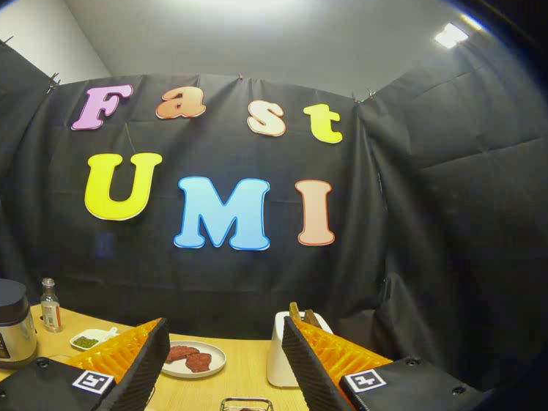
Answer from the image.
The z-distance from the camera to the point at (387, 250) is 91.7 cm.
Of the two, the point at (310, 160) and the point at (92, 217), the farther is the point at (310, 160).
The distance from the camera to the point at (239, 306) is 75.3 cm.
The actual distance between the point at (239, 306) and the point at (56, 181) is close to 92.6 cm.
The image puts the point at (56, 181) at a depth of 63.1 cm.
